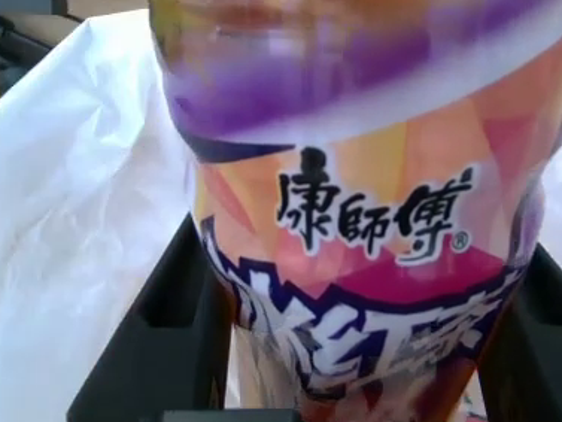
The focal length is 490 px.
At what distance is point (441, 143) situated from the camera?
0.198 feet

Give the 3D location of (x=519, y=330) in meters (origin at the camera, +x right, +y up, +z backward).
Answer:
(0.040, -0.020, -0.080)

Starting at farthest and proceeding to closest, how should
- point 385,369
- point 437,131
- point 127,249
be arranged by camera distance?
point 127,249
point 385,369
point 437,131

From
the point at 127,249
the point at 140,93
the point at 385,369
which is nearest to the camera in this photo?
the point at 385,369

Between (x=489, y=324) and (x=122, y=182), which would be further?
(x=122, y=182)

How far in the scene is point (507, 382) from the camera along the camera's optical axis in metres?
0.083

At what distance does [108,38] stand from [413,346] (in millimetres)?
112

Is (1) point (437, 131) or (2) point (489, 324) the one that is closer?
(1) point (437, 131)

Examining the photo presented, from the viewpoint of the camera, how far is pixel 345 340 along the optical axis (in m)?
0.077

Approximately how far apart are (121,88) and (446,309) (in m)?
0.109

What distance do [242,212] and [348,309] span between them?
2.2cm

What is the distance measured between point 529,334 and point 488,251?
0.061 ft

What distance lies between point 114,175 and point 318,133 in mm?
111

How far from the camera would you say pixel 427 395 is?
3.53 inches

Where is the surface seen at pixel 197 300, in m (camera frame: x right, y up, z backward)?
(-0.015, -0.017, -0.092)

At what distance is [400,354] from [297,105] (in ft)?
0.149

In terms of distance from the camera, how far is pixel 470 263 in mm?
71

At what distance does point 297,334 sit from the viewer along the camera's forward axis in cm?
8.0

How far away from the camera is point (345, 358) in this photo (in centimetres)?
8.0

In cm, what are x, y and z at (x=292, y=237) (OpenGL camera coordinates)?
(0.2, -0.4, -7.0)

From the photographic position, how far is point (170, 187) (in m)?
0.177

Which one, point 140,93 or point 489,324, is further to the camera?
point 140,93

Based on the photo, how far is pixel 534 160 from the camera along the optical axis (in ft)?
0.218
